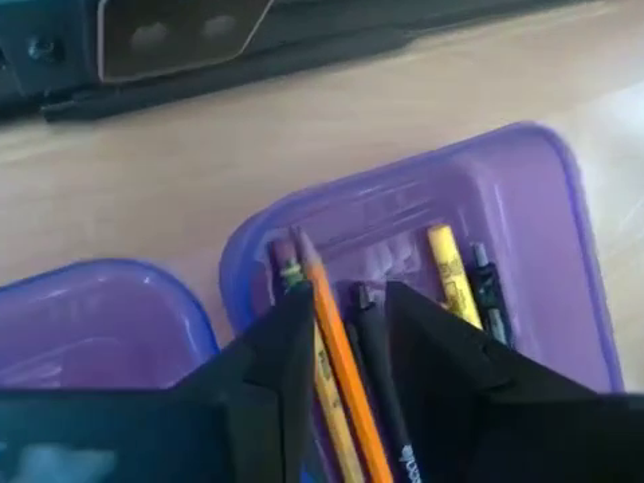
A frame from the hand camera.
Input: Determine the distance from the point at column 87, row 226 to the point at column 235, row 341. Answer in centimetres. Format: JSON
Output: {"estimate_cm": 7}
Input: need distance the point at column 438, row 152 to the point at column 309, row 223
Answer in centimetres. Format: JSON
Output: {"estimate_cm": 6}
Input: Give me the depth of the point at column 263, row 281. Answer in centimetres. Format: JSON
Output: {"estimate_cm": 14}
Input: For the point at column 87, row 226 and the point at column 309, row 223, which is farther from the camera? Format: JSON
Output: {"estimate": "point at column 309, row 223"}
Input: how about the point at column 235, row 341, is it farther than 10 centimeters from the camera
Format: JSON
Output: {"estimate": false}
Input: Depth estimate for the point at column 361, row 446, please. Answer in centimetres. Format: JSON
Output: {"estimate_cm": 15}
